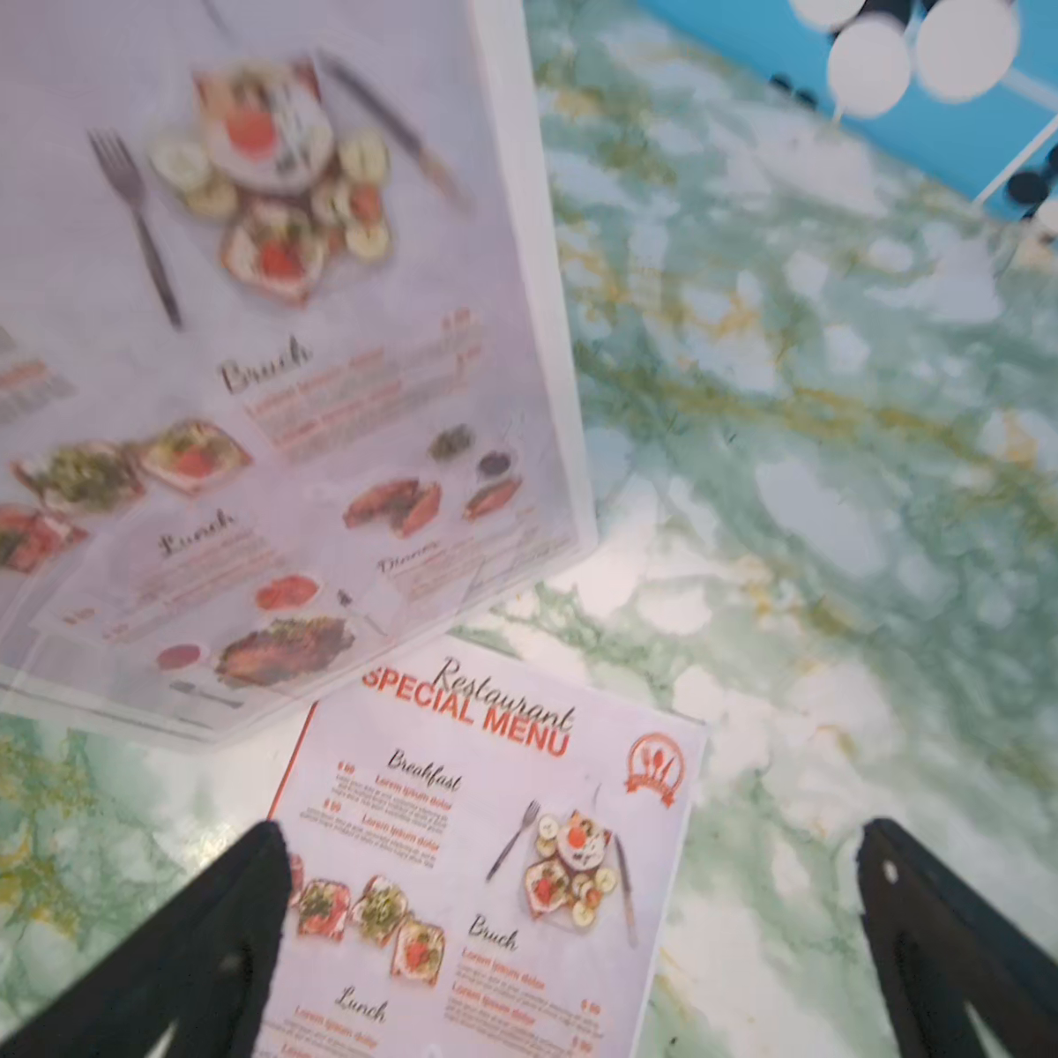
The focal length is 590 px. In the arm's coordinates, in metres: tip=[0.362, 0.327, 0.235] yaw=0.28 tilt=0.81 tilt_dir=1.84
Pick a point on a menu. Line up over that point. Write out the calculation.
Menu: pixel (128, 394)
Where the gripper would land: (553, 783)
Offset right in the image ≈ -0.103 m
Offset up in the image ≈ 0.088 m
Image right, in the arm's axes = (cos(yaw), sin(yaw)) = (cos(0.28), sin(0.28)) = (0.961, 0.276)
Image up, in the arm's axes = (-sin(yaw), cos(yaw)) = (-0.276, 0.961)
Move = offset right × image right + offset up × image up = -0.103 × (0.961, 0.276) + 0.088 × (-0.276, 0.961) = (-0.123, 0.056) m
Goal = tip + move = (0.362, 0.327) + (-0.123, 0.056) = (0.239, 0.383) m
Length of the move = √((-0.123)² + 0.056²) = 0.135 m
Lined up before the move (within 0.02 m)? 0.135 ≥ 0.02, so no
